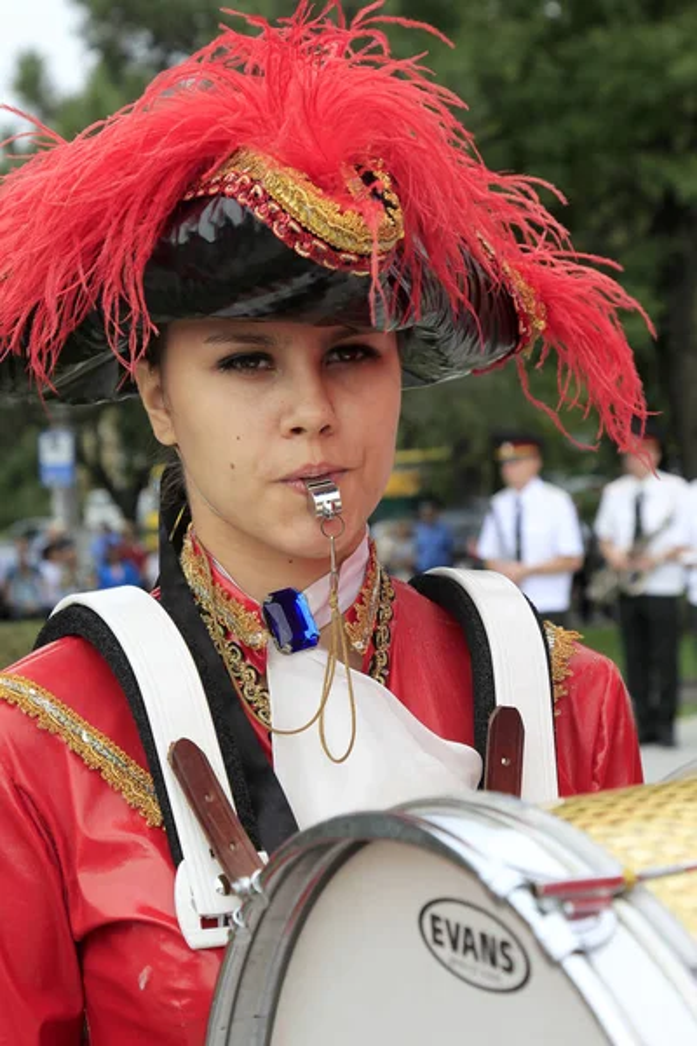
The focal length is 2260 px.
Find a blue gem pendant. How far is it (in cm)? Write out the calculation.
Pixel: (290, 621)
Endpoints: (276, 593), (304, 649)
Size in the image = √((304 − 276)² + (649 − 593)²) = 63 px
True size ≈ 3.9 cm
Distance from the camera = focal length × true size / size in the image = 2260 × 3.9 / 63 = 139.9 cm
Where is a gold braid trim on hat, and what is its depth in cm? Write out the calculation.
Pixel: (309, 210)
Endpoints: (206, 175), (399, 239)
Size in the image = √((399 − 206)² + (239 − 175)²) = 203 px
True size ≈ 11.9 cm
Distance from the camera = focal length × true size / size in the image = 2260 × 11.9 / 203 = 132.5 cm
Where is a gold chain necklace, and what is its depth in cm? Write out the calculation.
Pixel: (236, 652)
Endpoints: (203, 619), (389, 656)
Size in the image = √((389 − 203)² + (656 − 619)²) = 190 px
True size ≈ 12.2 cm
Distance from the camera = focal length × true size / size in the image = 2260 × 12.2 / 190 = 145.1 cm
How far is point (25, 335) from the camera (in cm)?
144.9
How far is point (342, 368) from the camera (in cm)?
140.1
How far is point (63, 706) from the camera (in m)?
1.376
